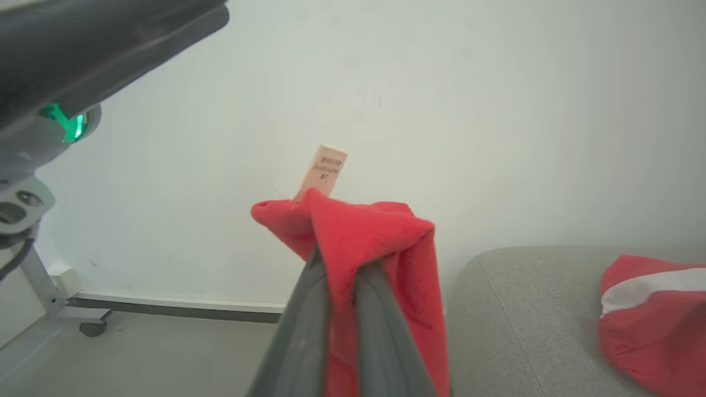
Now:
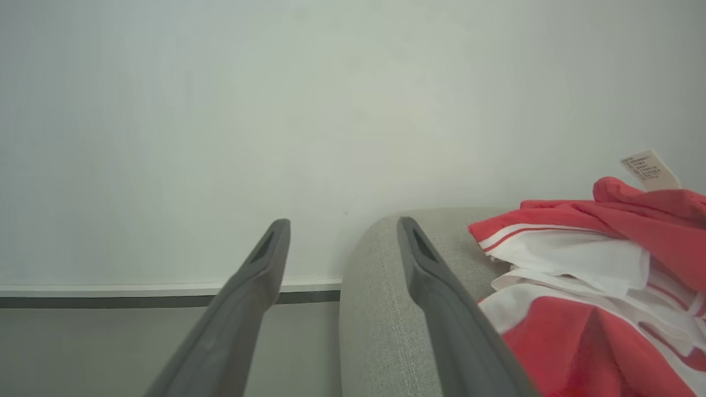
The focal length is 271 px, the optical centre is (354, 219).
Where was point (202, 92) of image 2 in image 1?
[353, 169]
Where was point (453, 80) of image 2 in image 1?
[535, 147]
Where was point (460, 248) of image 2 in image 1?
[555, 272]
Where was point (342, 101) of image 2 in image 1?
[448, 168]
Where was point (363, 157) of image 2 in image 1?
[464, 206]
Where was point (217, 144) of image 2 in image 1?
[358, 201]
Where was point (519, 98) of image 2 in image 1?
[595, 155]
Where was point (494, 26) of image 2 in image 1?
[565, 108]
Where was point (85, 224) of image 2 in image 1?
[261, 257]
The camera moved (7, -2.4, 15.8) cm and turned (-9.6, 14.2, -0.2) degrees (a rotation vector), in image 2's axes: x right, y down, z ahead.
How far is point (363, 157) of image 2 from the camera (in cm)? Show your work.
In image 1: (464, 206)
Lens distortion: small
With the camera's turn undone = (464, 206) rotated by (9.6, -14.2, 0.2) degrees = (393, 162)
Disparity in x = 393 − 363 = 30 px
Pixels from centre = 393 − 354 = 39 px
Depth = (focal length × move right − pixels from centre × move ahead) / disparity = (271 × 7 − 39 × 15.8) / 30 = (1897 − 616.2) / 30 = 1280.8 / 30 = 42.7 cm
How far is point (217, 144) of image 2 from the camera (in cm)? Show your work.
In image 1: (358, 201)
Lens distortion: small
With the camera's turn undone = (358, 201) rotated by (9.6, -14.2, 0.2) degrees = (289, 153)
Disparity in x = 289 − 217 = 72 px
Pixels from centre = 289 − 354 = -65 px
Depth = (focal length × move right − pixels from centre × move ahead) / disparity = (271 × 7 − (-65) × 15.8) / 72 = (1897 − (-1027)) / 72 = 2924 / 72 = 40.6 cm
